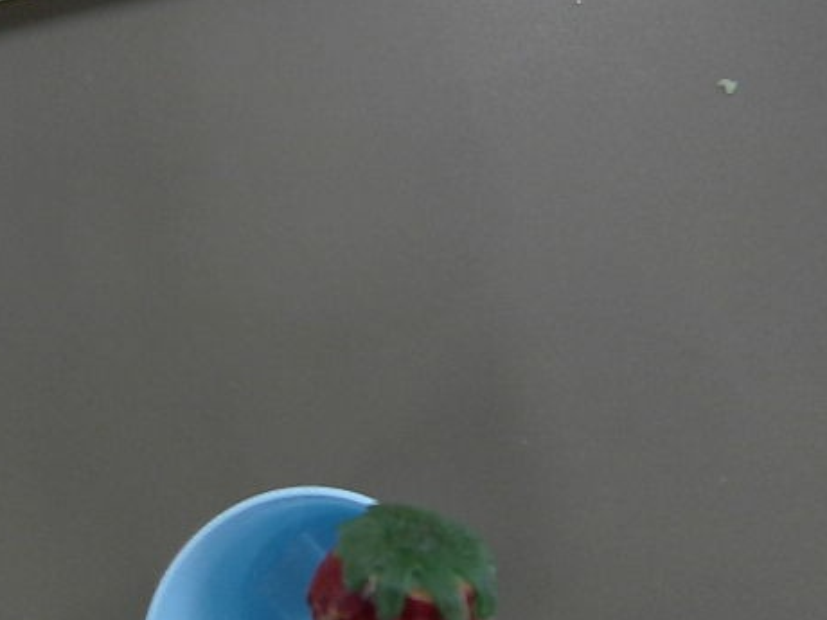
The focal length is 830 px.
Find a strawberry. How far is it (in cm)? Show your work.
Position in the image: (403, 597)
Edge pixels: (308, 593), (495, 593)
Apparent size = 495 − 308 = 187 px
True size ≈ 3.1 cm
Depth = focal length × true size ÷ apparent size = 830 × 3.1 ÷ 187 = 13.8 cm
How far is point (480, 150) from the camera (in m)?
0.29
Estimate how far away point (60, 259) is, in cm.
30.2
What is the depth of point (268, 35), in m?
0.31
